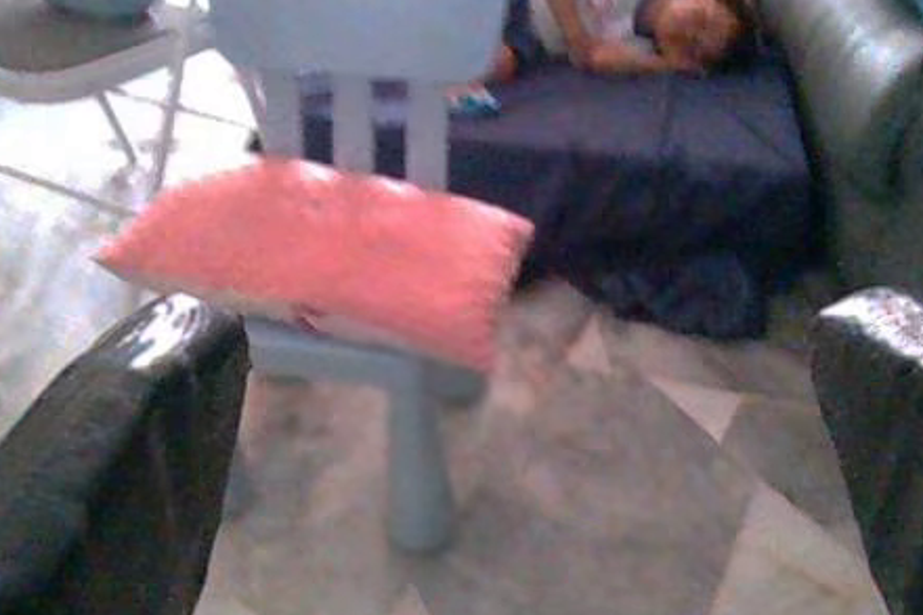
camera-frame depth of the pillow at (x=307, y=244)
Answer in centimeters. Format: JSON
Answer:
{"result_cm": 87.0}
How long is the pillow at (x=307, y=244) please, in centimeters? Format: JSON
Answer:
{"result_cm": 40.2}
